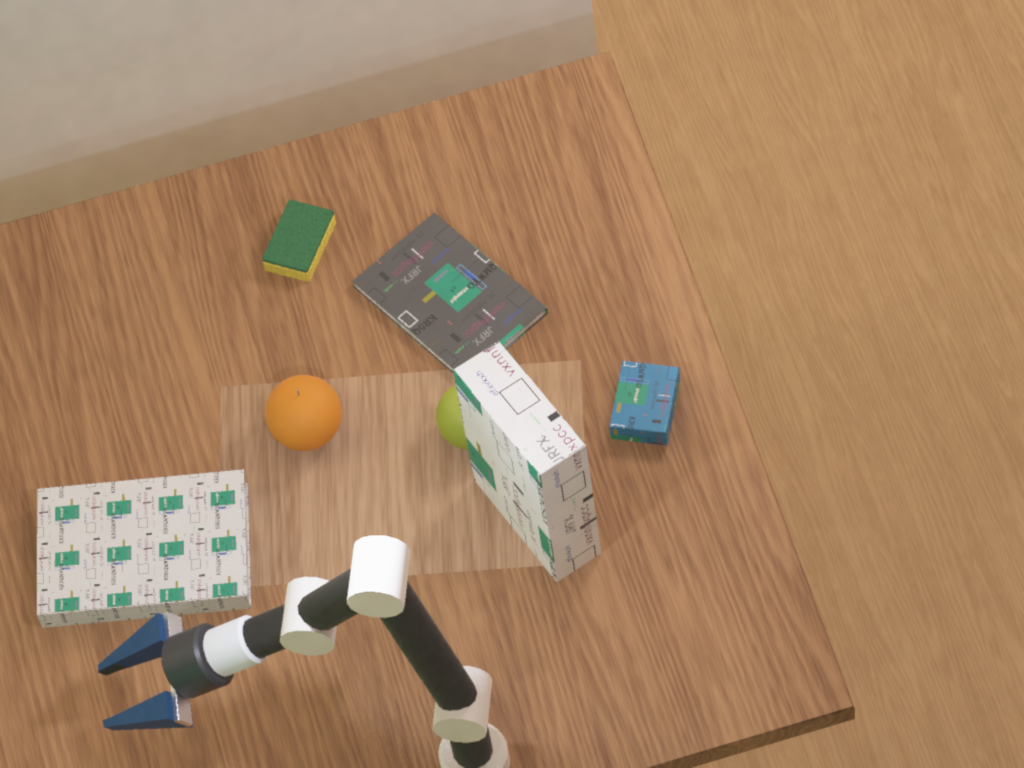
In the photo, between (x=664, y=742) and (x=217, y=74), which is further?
(x=217, y=74)

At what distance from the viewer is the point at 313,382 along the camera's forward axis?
4301 millimetres

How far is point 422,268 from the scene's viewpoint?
443.6cm

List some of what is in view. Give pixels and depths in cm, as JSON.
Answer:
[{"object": "book", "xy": [143, 548], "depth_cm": 426.0}, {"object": "sponge", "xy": [299, 240], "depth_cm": 445.5}]

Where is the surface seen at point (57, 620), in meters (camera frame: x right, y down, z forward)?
(-0.489, 0.255, 4.243)

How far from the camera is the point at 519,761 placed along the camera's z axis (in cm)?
412.4

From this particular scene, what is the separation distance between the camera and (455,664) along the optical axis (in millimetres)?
3923

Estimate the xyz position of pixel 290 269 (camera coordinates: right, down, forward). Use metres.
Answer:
(-0.250, -0.129, 4.444)

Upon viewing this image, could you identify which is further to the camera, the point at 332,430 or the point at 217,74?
the point at 217,74

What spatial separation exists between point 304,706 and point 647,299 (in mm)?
616

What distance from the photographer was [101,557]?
13.973 ft

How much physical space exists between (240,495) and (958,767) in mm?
1176

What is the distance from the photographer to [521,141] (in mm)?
4529

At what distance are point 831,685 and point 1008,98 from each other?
1.595 metres

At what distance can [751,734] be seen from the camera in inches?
162.07

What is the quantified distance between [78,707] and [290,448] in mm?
369

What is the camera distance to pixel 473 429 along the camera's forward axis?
417.2cm
